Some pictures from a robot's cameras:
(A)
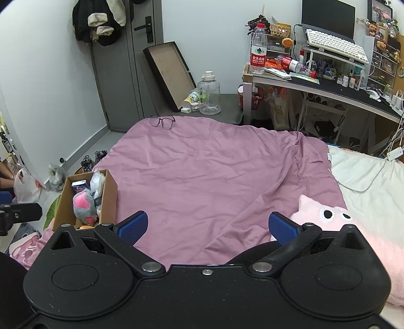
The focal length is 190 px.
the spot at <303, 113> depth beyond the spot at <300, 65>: 233 mm
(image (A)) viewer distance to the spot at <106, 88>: 1486 mm
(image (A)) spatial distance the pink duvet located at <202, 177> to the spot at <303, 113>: 790 mm
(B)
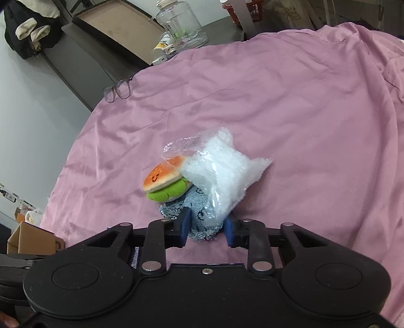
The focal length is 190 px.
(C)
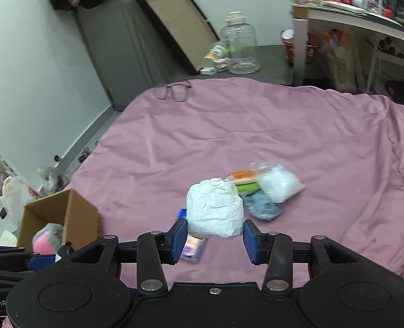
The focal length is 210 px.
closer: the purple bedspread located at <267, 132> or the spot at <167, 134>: the purple bedspread located at <267, 132>
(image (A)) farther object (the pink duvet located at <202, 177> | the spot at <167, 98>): the spot at <167, 98>
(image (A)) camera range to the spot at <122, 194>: 544 mm
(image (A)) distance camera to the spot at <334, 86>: 695 mm
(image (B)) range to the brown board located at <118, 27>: 565 mm
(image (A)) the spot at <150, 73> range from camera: 900 mm
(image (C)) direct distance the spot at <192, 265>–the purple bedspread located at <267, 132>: 293 mm
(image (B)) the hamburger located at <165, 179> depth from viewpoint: 153 mm
